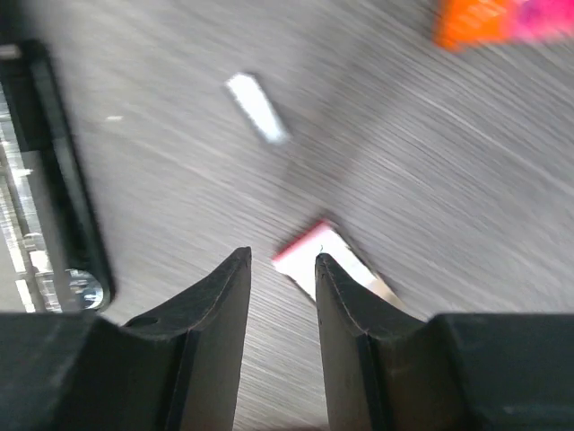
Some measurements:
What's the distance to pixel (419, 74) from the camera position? The camera is separated from pixel (419, 74) by 16.4 centimeters.
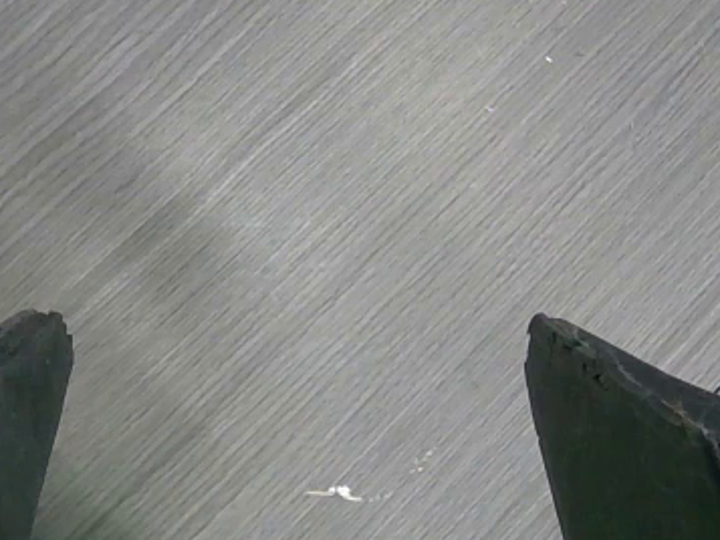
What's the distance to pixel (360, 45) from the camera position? The camera is separated from pixel (360, 45) by 30.6 centimeters.
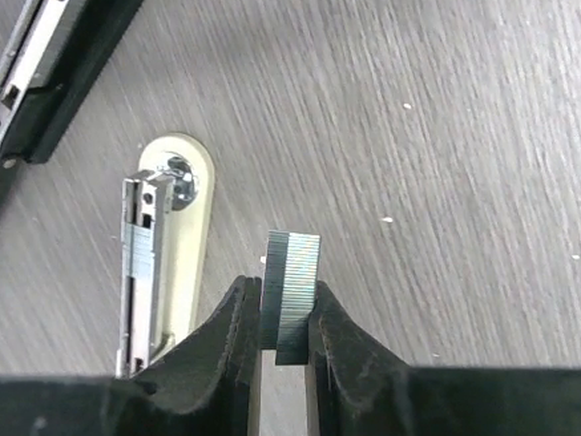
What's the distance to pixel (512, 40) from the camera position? The camera is separated from pixel (512, 40) by 19.5 centimeters.
